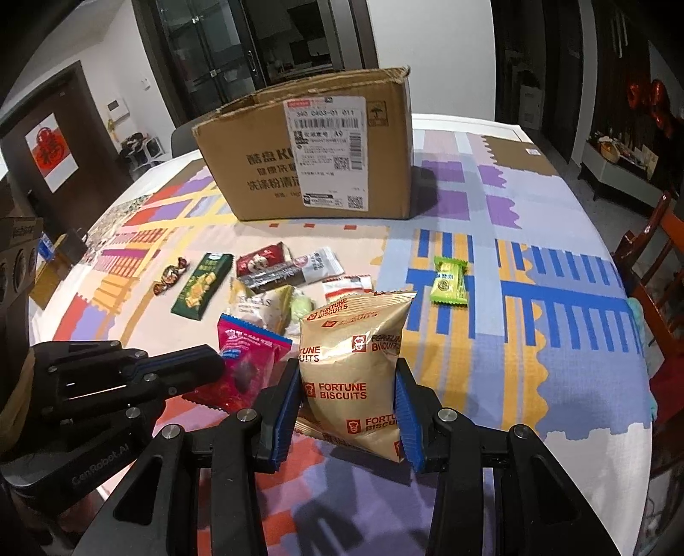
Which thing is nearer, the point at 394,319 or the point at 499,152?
the point at 394,319

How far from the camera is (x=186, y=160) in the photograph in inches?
28.35

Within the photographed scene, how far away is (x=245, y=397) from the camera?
0.152 meters

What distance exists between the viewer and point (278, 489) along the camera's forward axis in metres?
0.140

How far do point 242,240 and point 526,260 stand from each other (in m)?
0.326

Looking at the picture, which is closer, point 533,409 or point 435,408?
point 435,408

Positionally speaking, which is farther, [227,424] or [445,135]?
[445,135]

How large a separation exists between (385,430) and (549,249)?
0.257 m

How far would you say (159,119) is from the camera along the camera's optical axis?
135.4 centimetres

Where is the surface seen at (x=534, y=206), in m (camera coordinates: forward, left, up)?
(0.263, -0.242, 0.113)

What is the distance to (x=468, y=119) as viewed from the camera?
490mm

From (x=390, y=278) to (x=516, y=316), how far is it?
0.117 m

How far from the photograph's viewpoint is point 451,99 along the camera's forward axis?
0.994m

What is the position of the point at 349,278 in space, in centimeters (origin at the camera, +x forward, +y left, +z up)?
(24.0, -0.3, 1.5)

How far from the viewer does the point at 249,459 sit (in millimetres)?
61

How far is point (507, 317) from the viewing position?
18.7cm

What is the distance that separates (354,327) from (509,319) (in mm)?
152

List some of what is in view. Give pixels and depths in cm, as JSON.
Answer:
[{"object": "patterned tablecloth", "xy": [534, 342], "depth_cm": 16.9}]
